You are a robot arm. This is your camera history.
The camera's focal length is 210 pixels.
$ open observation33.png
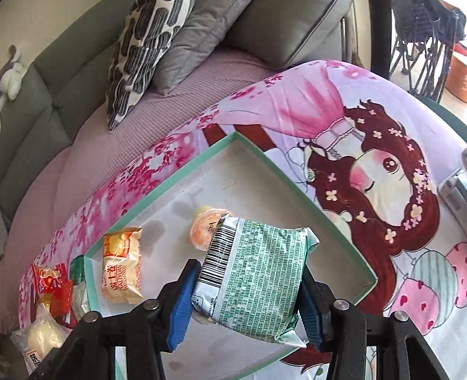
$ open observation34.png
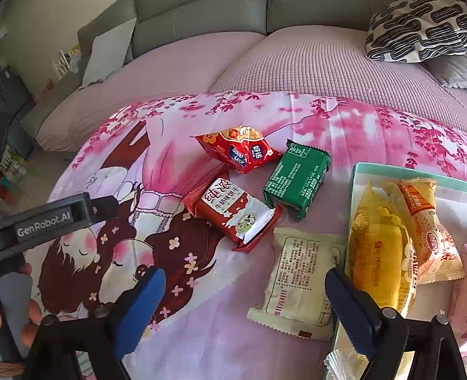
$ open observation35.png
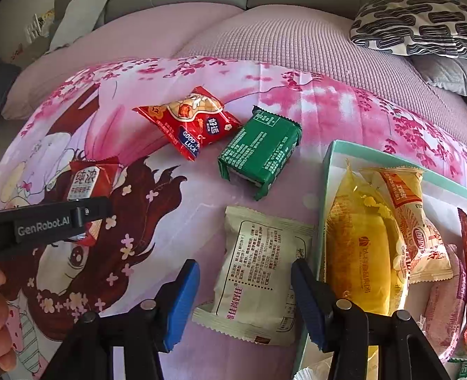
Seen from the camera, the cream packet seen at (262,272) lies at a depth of 11.6 centimeters.
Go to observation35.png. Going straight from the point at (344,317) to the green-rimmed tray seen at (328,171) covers 9.8 centimeters.
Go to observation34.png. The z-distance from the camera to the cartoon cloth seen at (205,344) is 14.0 centimeters.
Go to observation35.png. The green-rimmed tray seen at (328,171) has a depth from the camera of 13.4 centimeters.
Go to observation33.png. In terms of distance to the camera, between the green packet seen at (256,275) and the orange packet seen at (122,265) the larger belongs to the orange packet.
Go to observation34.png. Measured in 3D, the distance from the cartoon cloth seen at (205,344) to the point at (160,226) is 13.0 centimeters.
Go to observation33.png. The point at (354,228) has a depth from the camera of 17.8 centimeters.
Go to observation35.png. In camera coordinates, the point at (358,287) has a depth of 8.5 centimeters.
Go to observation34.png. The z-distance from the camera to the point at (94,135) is 38.1 centimeters.
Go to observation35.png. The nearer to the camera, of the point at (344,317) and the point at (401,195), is the point at (344,317).
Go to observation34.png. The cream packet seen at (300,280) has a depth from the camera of 13.7 centimeters.
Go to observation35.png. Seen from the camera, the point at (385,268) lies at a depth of 8.2 centimeters.
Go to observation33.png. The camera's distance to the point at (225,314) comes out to 8.6 centimeters.
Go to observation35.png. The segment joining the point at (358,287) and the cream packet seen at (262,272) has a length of 5.5 centimeters.
